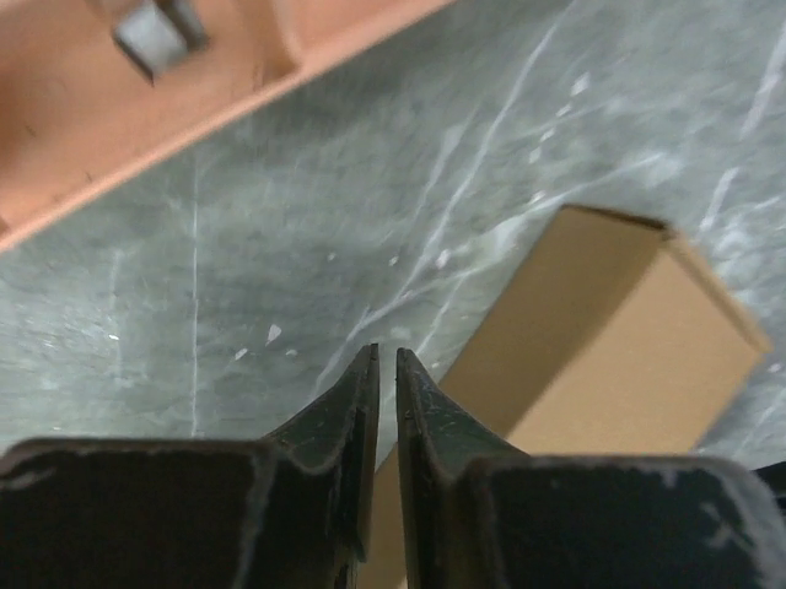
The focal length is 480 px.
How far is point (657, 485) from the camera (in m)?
0.037
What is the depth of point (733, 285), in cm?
25.3
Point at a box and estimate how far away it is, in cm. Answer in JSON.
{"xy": [615, 346], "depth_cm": 15.5}
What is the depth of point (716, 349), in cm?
17.6
